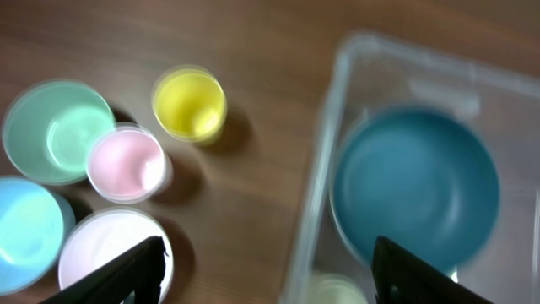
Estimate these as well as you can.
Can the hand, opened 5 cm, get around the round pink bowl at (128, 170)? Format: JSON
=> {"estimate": false}
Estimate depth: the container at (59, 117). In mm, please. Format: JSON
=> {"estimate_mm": 360}
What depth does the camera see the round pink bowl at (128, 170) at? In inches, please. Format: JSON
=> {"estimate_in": 13.7}
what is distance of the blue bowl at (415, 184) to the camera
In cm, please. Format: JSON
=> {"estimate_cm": 36.7}
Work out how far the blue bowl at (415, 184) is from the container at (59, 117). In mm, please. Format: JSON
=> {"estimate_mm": 484}
